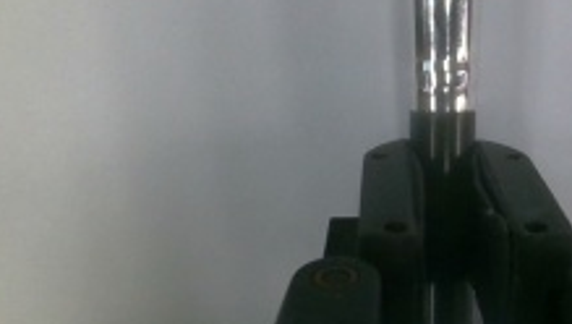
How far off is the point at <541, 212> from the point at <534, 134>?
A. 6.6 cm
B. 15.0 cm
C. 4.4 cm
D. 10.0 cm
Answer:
C. 4.4 cm
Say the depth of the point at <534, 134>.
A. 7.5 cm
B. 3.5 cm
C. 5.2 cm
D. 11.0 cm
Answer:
D. 11.0 cm
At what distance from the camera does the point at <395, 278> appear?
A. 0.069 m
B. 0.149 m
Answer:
A. 0.069 m
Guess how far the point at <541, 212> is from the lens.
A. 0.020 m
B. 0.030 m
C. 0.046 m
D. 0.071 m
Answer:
D. 0.071 m
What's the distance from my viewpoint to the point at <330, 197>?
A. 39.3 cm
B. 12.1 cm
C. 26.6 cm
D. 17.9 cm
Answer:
B. 12.1 cm
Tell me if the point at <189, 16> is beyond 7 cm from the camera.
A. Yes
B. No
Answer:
A. Yes
